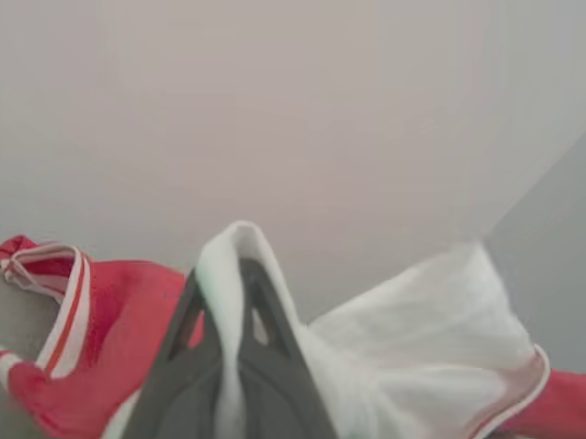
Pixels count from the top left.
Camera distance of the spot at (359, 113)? Approx. 0.503 meters.
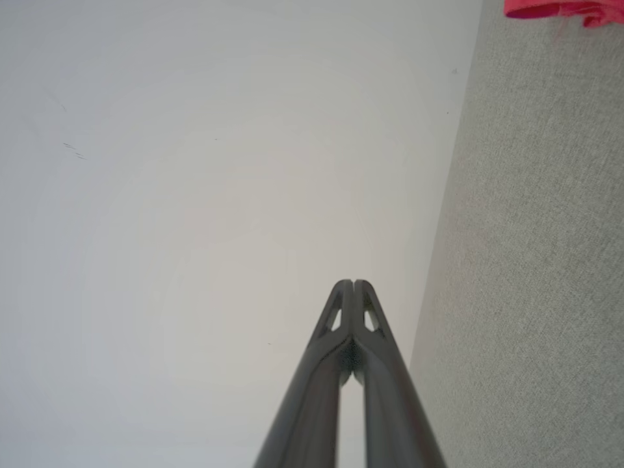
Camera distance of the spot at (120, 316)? Approx. 0.764 meters.
